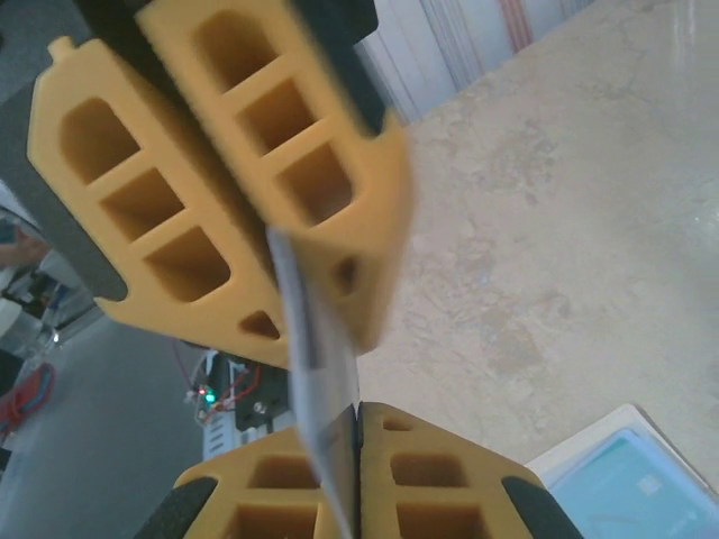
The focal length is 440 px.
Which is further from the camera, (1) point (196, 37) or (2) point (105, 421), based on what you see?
(2) point (105, 421)

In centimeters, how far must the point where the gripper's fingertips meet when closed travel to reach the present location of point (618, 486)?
25.5

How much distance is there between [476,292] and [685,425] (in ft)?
0.611

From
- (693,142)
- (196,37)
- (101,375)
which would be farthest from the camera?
(101,375)

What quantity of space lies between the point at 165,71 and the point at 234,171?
18 mm

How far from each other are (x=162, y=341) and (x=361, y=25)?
627 millimetres

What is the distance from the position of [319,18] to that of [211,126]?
2.2 cm

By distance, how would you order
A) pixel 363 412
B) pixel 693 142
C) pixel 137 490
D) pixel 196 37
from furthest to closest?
pixel 137 490 > pixel 693 142 > pixel 363 412 > pixel 196 37

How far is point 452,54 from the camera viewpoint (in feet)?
2.236

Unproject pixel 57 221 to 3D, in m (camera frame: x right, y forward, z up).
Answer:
(-0.047, 0.069, 0.007)

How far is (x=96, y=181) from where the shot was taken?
67mm

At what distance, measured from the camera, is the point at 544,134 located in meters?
0.506

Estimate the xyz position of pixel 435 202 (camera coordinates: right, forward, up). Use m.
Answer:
(0.094, 0.528, 0.077)

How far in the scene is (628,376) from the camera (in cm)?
30.8

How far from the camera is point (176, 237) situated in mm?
68

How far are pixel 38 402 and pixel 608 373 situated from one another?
2.701 feet

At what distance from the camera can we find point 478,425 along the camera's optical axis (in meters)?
0.341

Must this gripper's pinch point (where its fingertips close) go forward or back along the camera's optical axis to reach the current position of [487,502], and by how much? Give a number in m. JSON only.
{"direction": "back", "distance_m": 0.036}

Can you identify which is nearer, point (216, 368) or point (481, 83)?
point (216, 368)

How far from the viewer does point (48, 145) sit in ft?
0.216

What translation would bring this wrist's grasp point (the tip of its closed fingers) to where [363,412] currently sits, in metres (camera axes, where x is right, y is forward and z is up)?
(0.001, -0.009, 0.006)

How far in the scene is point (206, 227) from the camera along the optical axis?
0.223ft

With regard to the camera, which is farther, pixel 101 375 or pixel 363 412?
pixel 101 375

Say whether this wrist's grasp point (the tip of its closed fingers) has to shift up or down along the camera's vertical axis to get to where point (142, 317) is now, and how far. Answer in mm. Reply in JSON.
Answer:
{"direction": "up", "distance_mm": 26}

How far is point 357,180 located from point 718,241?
0.382 metres

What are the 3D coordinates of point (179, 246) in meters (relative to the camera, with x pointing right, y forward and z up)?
(-0.028, 0.070, 0.003)

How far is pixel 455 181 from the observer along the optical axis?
53.4 cm
